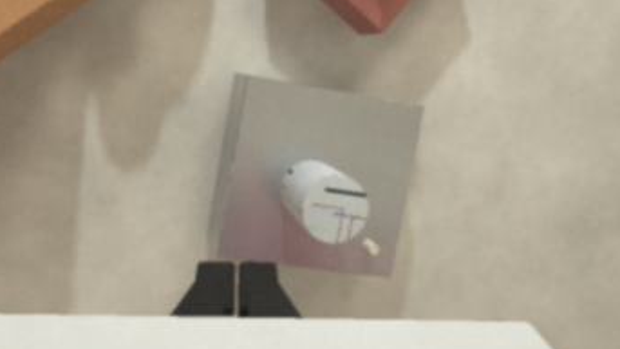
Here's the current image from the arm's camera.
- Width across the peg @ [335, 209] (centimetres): 2.9
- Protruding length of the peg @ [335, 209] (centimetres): 4.1
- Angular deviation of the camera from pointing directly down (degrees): 19
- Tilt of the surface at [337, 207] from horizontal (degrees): 0
